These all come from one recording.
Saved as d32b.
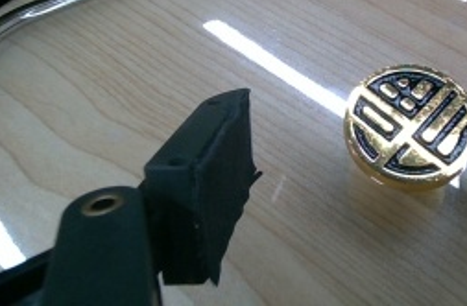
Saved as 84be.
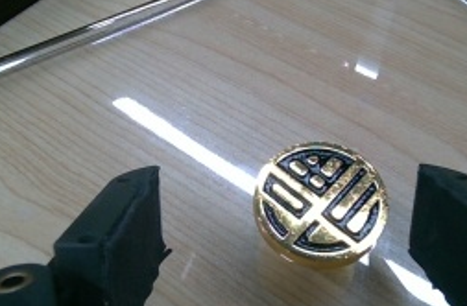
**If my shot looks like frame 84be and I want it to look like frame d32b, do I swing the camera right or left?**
left

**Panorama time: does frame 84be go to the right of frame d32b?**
yes

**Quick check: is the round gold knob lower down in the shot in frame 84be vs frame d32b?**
yes

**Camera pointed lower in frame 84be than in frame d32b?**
no

